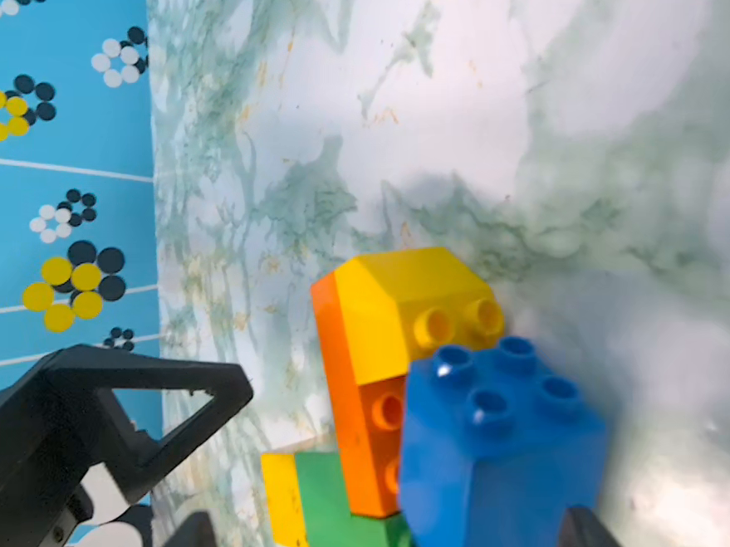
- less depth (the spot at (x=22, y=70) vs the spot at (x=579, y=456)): spot at (x=579, y=456)
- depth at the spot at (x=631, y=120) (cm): 10.8
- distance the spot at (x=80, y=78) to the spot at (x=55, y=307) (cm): 22.5
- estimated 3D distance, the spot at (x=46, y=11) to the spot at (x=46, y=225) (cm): 20.1
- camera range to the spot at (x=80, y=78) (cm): 56.5
